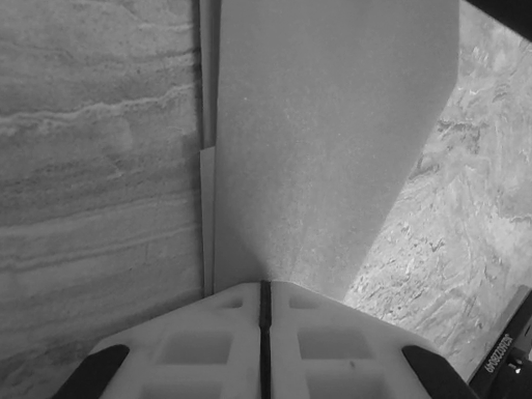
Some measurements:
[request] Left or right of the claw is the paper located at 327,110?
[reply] Right
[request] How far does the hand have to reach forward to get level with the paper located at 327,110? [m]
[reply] 0.019 metres
